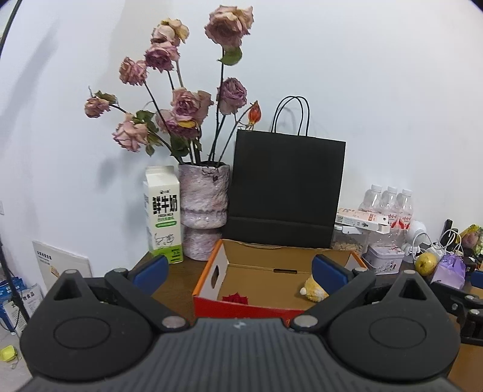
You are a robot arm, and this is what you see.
Operator: Would a 20 cm slot accommodate the black paper bag at (x=284, y=191) widthwise? Answer yes or no.
Robot: No.
Operator: Please give distance of the milk carton at (x=161, y=184) from the box at (x=270, y=275). Round it.
Robot: 32 cm.
